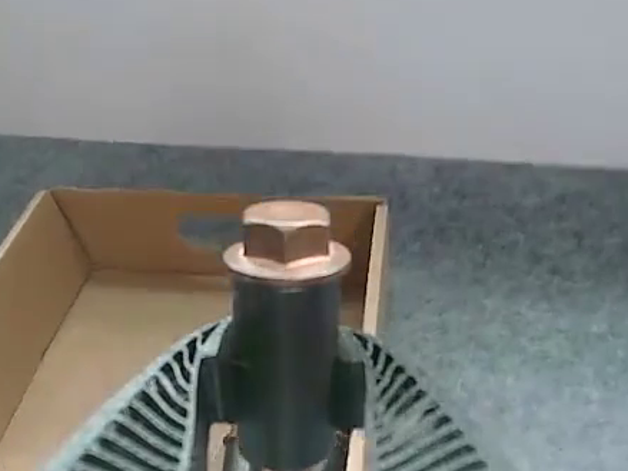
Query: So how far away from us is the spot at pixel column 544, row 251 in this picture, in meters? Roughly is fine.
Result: 0.37 m or so.
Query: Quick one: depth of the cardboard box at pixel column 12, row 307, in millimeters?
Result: Roughly 333 mm from the viewpoint.
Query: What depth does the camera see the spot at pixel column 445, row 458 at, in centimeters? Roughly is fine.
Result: That's 9 cm.
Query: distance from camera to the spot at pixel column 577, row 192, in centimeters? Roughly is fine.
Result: Looks like 40 cm.
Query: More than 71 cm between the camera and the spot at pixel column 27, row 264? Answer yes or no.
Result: no
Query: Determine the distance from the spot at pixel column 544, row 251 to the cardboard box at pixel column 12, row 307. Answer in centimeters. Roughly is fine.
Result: I get 29 cm.
